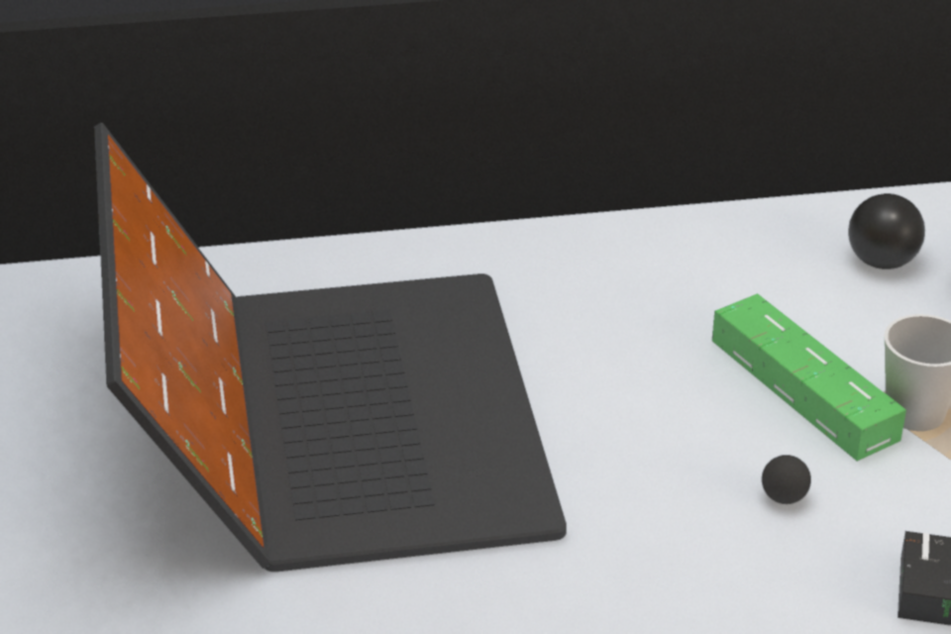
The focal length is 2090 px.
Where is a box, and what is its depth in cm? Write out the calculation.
Position in the image: (808, 376)
Edges: (785, 402), (829, 350)
Apparent span = √((829 − 785)² + (402 − 350)²) = 68 px
Physical span ≈ 5.9 cm
Distance from the camera = focal length × physical span / apparent span = 2090 × 5.9 / 68 = 181.3 cm
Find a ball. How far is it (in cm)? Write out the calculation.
Position in the image: (887, 231)
Edges: (848, 231), (924, 231)
Apparent span = 924 − 848 = 76 px
Physical span ≈ 6.9 cm
Distance from the camera = focal length × physical span / apparent span = 2090 × 6.9 / 76 = 189.8 cm
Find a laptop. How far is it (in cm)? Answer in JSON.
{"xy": [320, 397], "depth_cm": 176.6}
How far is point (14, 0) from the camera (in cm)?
377.8
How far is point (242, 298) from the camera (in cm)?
187.8
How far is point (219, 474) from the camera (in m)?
1.591
